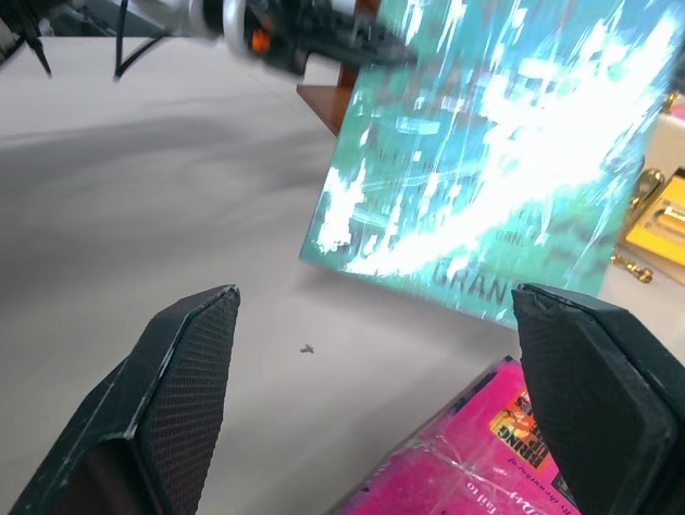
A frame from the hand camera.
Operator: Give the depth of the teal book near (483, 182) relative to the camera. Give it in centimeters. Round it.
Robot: Around 24 cm
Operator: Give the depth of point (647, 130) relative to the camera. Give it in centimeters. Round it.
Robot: Around 23 cm
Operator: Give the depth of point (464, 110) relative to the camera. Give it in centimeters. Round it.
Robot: Around 24 cm
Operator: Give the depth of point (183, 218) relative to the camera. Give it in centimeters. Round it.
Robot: Around 33 cm
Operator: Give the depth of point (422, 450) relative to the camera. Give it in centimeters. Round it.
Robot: Around 20 cm
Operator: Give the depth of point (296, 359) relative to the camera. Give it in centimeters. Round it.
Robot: Around 25 cm
